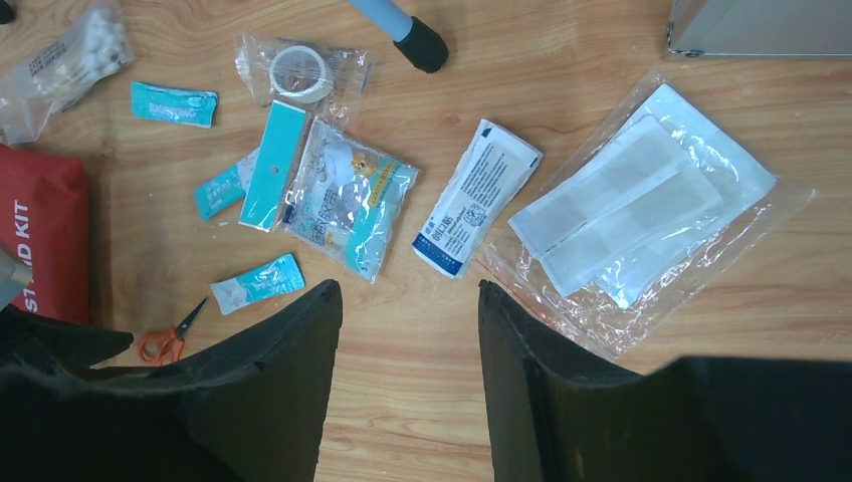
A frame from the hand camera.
For the fingertips to be even with the small orange-handled scissors at (x=167, y=340), the arm must advance 6.9 cm.
For the fingertips to be even with the red first-aid pouch at (x=42, y=180), the arm must advance 14.4 cm.
Aligning the TCP with the small orange-handled scissors at (x=167, y=340) requires a shift to the left.
To bring the tool in line with the red first-aid pouch at (x=42, y=180), nudge it left.
